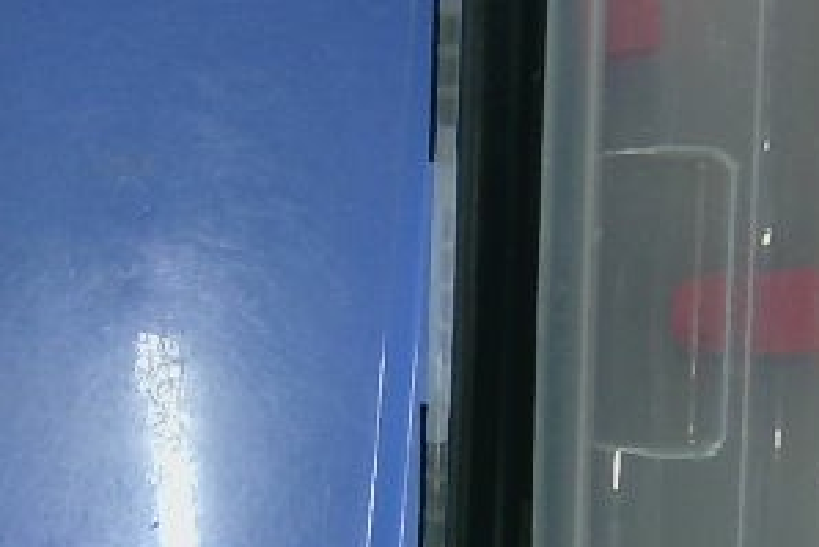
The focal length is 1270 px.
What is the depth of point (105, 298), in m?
0.514
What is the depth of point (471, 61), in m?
0.337
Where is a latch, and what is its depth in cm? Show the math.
Pixel: (487, 268)
Opposite edges: (431, 276), (536, 279)
Size in pixels = √((536 - 431)² + (279 - 276)²) = 105 px
Physical size ≈ 2.8 cm
Distance from the camera = focal length × physical size / size in pixels = 1270 × 2.8 / 105 = 33.9 cm
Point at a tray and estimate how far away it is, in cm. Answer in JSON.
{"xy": [92, 246], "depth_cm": 51.3}
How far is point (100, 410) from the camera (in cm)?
51.8
